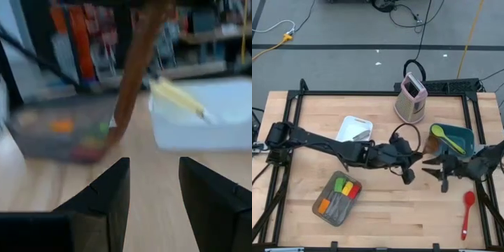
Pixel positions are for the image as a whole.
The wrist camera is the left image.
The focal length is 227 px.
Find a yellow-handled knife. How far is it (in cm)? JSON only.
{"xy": [178, 98], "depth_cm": 44.4}
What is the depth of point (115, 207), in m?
0.066
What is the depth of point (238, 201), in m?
0.063
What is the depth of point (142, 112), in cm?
57.3
